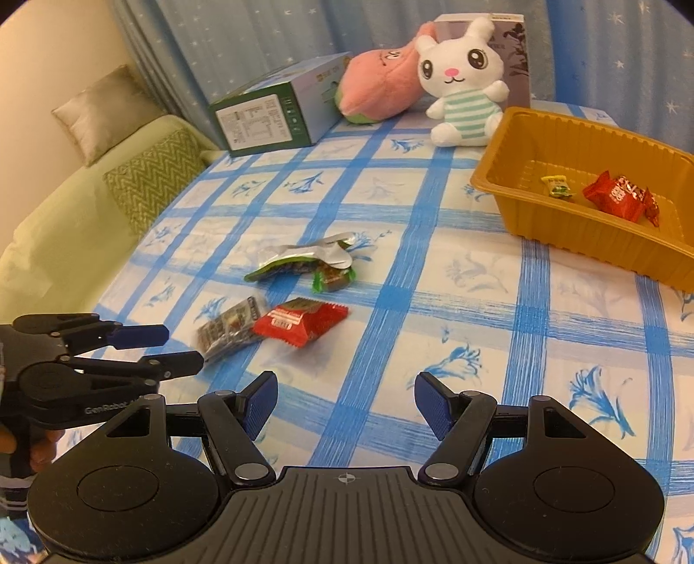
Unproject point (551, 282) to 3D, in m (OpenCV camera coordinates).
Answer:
(0.176, -0.016, 0.239)

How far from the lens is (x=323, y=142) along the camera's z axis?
0.520 meters

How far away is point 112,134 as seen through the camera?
987mm

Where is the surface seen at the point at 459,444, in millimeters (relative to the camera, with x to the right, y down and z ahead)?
(26, 33, 66)

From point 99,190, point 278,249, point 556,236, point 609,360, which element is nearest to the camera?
point 609,360

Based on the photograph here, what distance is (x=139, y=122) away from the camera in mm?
1065

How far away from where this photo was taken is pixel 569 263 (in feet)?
0.798

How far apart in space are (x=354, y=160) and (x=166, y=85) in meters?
1.302

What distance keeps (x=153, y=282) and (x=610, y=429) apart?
0.529 m

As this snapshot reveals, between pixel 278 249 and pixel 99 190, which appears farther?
pixel 99 190

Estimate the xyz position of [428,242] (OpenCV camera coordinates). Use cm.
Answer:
(8.0, -5.7, 30.5)

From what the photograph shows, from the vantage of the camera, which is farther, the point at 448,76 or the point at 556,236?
the point at 448,76

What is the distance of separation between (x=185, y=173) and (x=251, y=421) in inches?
51.56

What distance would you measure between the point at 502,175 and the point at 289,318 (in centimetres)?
23.8

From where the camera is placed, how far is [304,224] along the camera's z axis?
1.235ft

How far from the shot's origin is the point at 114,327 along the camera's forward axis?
20.7 cm

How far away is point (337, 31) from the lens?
2.101ft

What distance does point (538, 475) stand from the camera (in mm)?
50

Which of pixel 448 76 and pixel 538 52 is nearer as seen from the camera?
pixel 448 76

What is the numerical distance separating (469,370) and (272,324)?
0.151 meters

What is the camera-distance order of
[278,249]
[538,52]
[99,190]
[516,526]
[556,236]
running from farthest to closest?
1. [99,190]
2. [538,52]
3. [278,249]
4. [556,236]
5. [516,526]

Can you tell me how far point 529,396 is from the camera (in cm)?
19.2

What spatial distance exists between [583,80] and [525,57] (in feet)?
0.910
